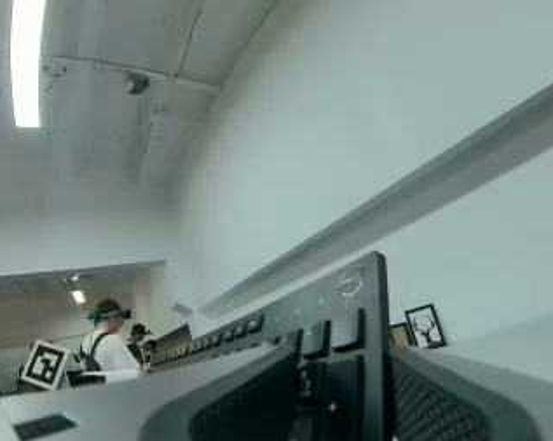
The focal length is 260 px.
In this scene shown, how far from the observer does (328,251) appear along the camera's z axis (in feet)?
4.757

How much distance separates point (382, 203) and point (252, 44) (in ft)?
5.040

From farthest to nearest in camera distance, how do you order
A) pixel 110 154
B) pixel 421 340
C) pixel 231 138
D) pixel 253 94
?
pixel 110 154 > pixel 231 138 > pixel 253 94 > pixel 421 340

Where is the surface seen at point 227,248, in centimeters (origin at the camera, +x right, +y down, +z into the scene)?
(-38.4, 21.6, 211.9)

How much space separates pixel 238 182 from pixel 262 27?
3.694 ft

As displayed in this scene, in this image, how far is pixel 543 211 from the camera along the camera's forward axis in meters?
0.595

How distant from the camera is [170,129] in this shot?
8.282 feet

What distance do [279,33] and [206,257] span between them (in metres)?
1.904

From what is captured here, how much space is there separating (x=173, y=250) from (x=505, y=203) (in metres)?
3.178

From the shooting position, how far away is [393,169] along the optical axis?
937mm

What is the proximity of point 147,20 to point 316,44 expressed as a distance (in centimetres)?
130.7

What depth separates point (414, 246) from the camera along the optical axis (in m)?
1.025

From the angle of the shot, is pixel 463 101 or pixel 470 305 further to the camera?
pixel 470 305

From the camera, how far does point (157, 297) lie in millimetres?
3944

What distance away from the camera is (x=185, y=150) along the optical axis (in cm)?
287.2

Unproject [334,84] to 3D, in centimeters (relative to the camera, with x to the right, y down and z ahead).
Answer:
(25.1, -66.1, 117.2)

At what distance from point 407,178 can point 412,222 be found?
0.708 feet

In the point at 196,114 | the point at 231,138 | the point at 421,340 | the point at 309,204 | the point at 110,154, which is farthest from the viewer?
the point at 110,154

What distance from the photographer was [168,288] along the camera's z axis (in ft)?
10.038

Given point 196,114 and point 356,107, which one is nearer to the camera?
point 356,107

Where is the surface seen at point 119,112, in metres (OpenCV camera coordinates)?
(-1.509, -0.980, 2.344)

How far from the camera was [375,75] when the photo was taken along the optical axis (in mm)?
980
